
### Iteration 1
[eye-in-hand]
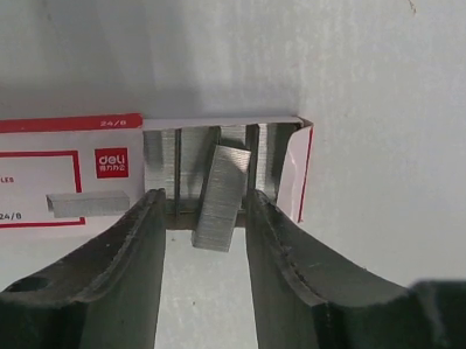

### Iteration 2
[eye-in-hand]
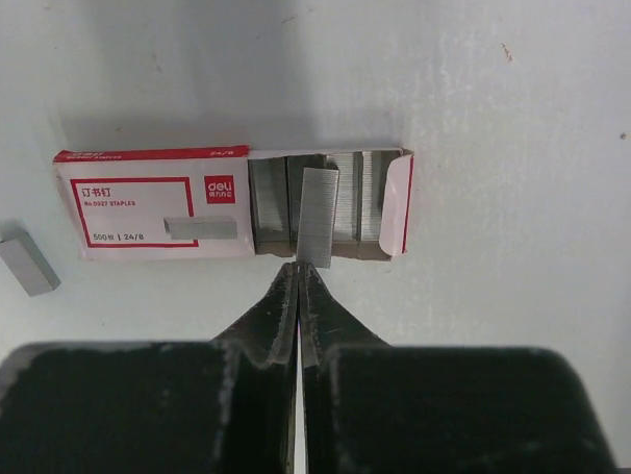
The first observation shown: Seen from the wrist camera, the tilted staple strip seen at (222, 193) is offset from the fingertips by 6 mm right.
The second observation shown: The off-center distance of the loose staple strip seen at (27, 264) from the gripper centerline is 111 mm left.
